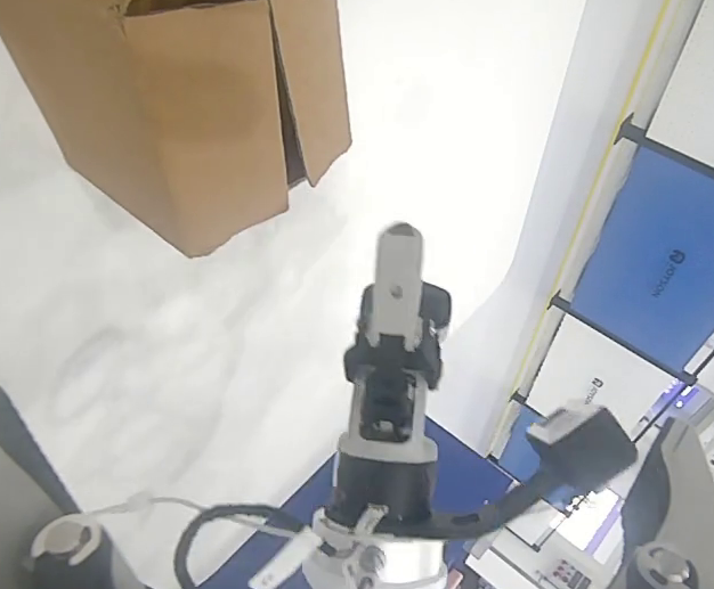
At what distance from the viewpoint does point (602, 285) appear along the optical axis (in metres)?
3.896

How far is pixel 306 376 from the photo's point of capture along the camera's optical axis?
491 mm

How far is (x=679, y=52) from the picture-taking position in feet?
9.464

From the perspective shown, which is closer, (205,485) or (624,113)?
(205,485)

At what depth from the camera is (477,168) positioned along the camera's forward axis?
539 mm

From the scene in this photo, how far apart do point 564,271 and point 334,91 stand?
4187mm

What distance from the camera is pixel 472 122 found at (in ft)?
1.590

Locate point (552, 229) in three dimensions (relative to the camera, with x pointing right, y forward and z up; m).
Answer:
(1.173, 3.337, 0.388)

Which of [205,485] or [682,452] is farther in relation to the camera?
[205,485]

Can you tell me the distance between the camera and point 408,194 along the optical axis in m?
0.464

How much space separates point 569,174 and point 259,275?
3.002m

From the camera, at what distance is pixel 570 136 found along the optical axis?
2758 millimetres

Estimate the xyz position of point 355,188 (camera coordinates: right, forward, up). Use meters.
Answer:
(-0.001, 0.401, 0.073)

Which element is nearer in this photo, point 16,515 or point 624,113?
point 16,515

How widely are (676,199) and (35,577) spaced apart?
3.723m

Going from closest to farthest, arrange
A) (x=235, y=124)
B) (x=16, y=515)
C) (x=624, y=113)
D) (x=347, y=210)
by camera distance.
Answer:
(x=16, y=515), (x=235, y=124), (x=347, y=210), (x=624, y=113)

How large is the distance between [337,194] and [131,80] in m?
0.238

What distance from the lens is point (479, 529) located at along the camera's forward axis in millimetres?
266

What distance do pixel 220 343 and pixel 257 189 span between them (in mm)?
193

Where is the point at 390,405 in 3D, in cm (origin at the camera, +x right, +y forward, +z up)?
(1.6, 26.2, -5.3)

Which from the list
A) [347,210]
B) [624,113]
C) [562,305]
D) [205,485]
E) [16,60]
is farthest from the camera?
[562,305]

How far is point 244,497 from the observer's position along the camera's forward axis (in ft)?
1.707

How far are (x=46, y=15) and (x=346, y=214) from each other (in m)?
0.258
